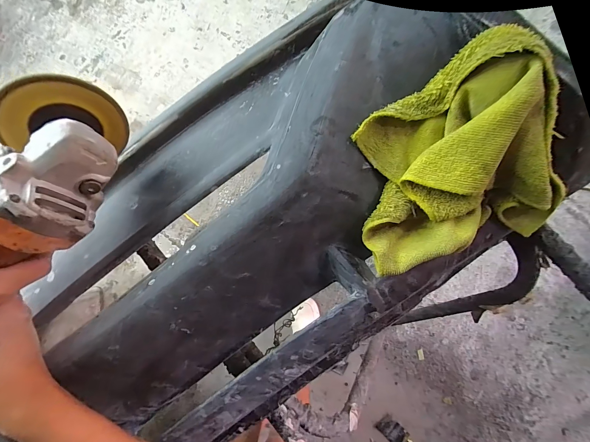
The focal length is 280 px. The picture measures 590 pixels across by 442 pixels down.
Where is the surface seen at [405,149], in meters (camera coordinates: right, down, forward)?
(0.112, -0.072, 0.285)

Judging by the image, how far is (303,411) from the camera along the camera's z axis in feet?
1.24

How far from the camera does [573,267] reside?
0.36 metres

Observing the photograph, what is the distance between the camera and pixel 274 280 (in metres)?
0.28

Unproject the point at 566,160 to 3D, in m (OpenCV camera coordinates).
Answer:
(0.276, -0.062, 0.289)

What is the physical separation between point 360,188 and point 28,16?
6.226 ft

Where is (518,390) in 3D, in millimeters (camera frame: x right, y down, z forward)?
(703, 535, 893)

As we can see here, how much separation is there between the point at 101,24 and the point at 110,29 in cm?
4.7

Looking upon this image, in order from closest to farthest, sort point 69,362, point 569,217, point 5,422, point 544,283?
point 5,422, point 69,362, point 544,283, point 569,217

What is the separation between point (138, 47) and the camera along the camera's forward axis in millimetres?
1263

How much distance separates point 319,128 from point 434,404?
3.592ft

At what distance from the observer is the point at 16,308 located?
241mm

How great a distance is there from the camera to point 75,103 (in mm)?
237

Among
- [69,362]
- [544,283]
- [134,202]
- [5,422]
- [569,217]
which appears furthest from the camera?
[569,217]

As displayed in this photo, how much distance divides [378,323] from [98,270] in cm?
31.7

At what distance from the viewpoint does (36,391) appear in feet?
0.71

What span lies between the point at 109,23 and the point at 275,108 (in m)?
1.50

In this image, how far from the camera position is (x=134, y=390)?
286mm

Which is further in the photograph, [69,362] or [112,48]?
[112,48]

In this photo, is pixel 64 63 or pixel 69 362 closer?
pixel 69 362

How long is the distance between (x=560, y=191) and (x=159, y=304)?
1.260 ft

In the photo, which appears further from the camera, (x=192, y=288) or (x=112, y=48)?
(x=112, y=48)

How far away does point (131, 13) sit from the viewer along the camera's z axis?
1282 millimetres
